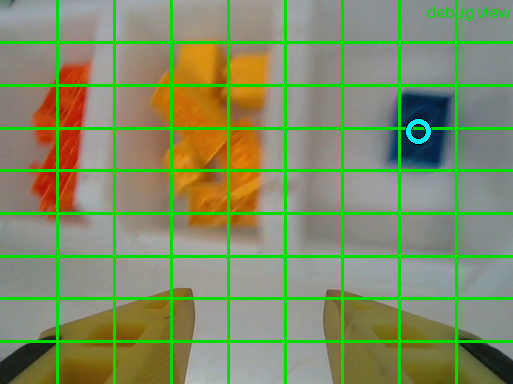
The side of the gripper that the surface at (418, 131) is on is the right.
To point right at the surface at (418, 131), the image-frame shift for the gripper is up.
